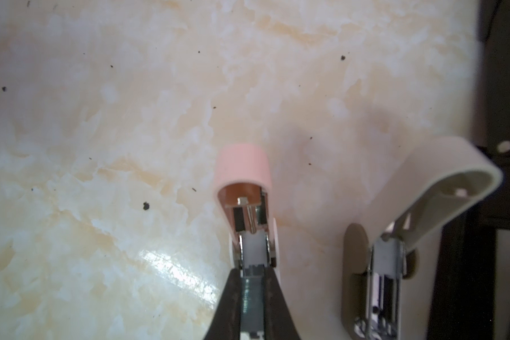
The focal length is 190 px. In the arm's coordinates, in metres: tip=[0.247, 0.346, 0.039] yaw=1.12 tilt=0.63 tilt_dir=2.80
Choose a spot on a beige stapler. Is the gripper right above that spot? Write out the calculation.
Beige stapler: at (397, 223)
Where the gripper would land: (248, 279)
Gap right in the image ≈ 0.071 m
Gap up in the image ≈ 0.025 m
Image right, in the arm's axes = (cos(yaw), sin(yaw)) = (cos(1.12), sin(1.12)) = (0.436, 0.900)
Image up, in the arm's axes = (-sin(yaw), cos(yaw)) = (-0.900, 0.436)
Move = gap right * image right + gap up * image up = 0.071 * (0.436, 0.900) + 0.025 * (-0.900, 0.436) = (0.008, 0.075) m
Target = tip + move = (0.247, 0.346) + (0.008, 0.075) = (0.255, 0.421) m
Length of the move = sqrt(0.008^2 + 0.075^2) = 0.075 m
Lined up (within 0.02 m)? 0.075 >= 0.02, so no
